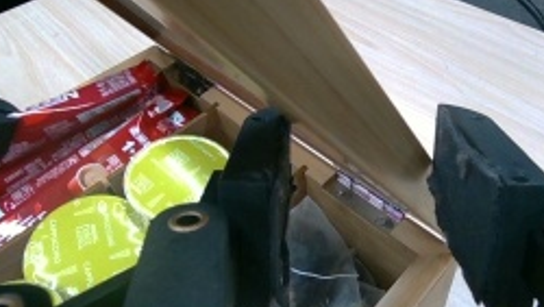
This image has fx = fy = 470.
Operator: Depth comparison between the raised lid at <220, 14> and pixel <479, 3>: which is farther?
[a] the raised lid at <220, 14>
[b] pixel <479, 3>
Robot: [b] pixel <479, 3>
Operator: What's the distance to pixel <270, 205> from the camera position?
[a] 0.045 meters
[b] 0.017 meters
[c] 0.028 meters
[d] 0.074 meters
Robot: [d] 0.074 meters
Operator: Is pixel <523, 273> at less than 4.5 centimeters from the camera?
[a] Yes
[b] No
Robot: [b] No
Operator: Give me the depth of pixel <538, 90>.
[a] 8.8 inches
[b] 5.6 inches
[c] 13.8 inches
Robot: [c] 13.8 inches
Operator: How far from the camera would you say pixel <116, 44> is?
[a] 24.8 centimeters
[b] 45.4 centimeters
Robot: [b] 45.4 centimeters
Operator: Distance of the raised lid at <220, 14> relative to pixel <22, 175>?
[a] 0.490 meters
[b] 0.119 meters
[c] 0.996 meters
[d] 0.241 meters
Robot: [d] 0.241 meters
